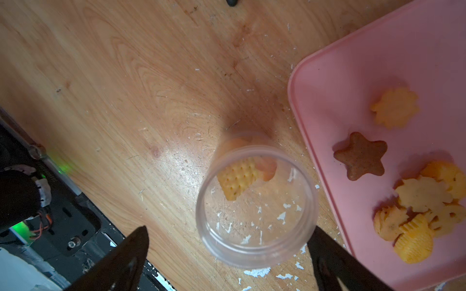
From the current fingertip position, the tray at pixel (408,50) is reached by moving 7.6 inches to the right, 3.6 inches up and 5.4 inches forward.
